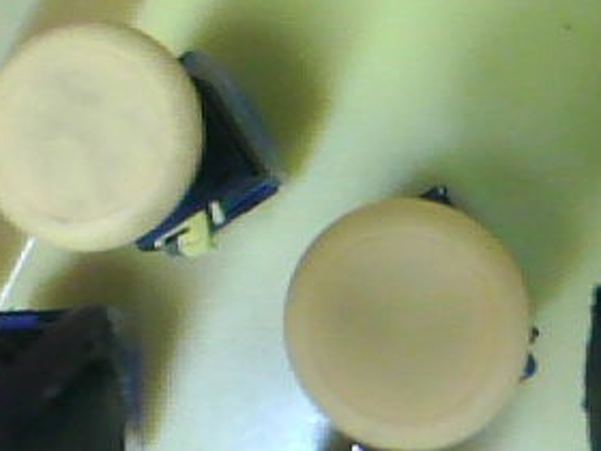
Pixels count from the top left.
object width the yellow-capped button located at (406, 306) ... 3.8 cm
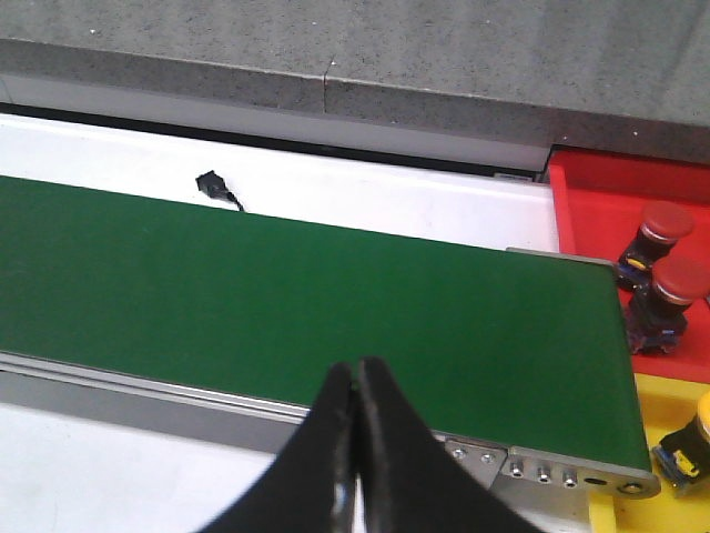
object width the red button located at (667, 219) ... 3.5 cm
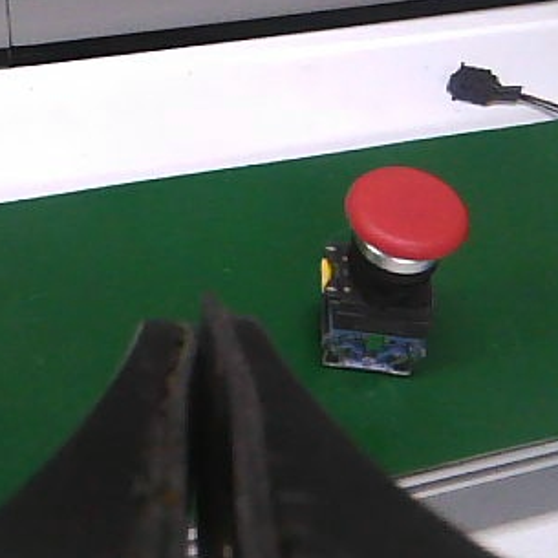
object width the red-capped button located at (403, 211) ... 3.7 cm
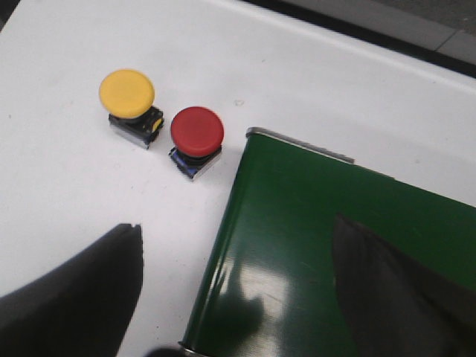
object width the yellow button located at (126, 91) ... 3.7 cm
